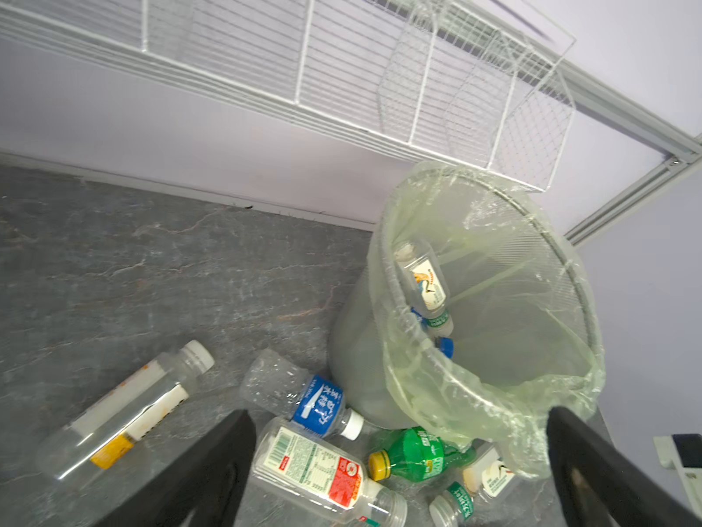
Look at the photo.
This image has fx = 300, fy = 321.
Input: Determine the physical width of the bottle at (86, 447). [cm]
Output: 5.5
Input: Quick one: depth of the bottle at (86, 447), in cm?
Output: 28.0
